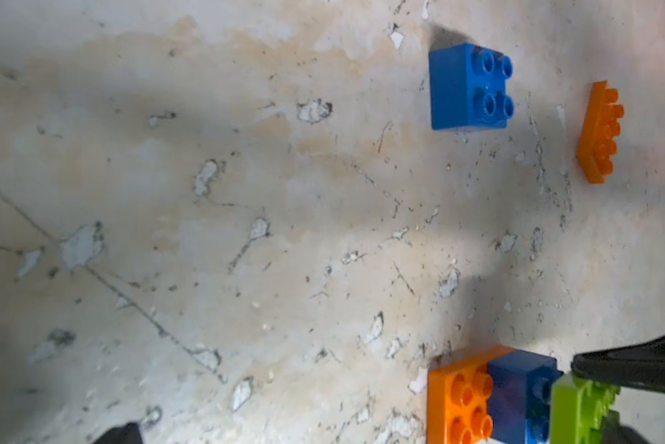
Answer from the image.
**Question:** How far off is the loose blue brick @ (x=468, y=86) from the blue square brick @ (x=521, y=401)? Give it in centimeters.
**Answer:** The straight-line distance between the blue square brick @ (x=521, y=401) and the loose blue brick @ (x=468, y=86) is 12.5 centimeters.

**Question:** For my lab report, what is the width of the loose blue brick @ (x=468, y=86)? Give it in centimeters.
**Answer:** The loose blue brick @ (x=468, y=86) has a width of 3.5 centimeters.

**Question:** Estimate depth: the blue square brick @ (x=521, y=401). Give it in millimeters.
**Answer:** The range from the camera to the blue square brick @ (x=521, y=401) is 199 millimeters.

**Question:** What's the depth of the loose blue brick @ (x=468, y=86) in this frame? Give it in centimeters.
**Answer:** The range from the camera to the loose blue brick @ (x=468, y=86) is 19.4 centimeters.

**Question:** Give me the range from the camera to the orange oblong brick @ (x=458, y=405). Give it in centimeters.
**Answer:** The camera sees the orange oblong brick @ (x=458, y=405) at a depth of 19.5 centimeters.

